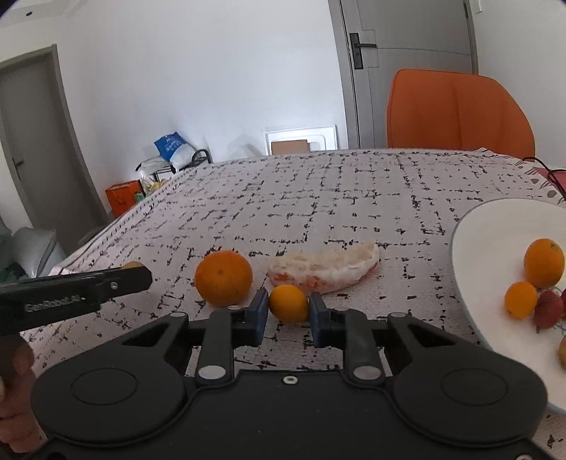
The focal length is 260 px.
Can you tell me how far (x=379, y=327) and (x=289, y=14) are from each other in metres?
1.720

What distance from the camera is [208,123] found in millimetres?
1699

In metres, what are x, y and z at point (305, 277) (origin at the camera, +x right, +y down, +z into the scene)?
(0.010, 0.030, 0.176)

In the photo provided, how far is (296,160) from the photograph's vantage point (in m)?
0.435

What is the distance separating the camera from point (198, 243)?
25.9cm

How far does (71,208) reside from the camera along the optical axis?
1.865 meters

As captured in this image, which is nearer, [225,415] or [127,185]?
[225,415]

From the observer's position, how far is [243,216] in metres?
0.292

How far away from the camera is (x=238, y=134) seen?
170.4cm

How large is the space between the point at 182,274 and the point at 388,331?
19.7cm

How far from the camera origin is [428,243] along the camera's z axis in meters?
0.206

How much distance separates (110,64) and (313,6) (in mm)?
1705

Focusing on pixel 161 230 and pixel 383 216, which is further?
pixel 161 230

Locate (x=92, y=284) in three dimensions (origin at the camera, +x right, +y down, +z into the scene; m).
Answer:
(-0.109, 0.028, 0.113)

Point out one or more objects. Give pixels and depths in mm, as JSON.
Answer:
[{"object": "orange chair", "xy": [456, 113], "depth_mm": 565}, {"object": "white plate", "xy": [488, 241], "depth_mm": 159}, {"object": "large orange", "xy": [224, 278], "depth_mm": 174}, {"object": "small orange kumquat", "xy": [288, 303], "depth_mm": 123}]

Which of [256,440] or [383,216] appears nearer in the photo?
[256,440]

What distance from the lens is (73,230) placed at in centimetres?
190.3

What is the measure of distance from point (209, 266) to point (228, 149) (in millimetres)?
1759
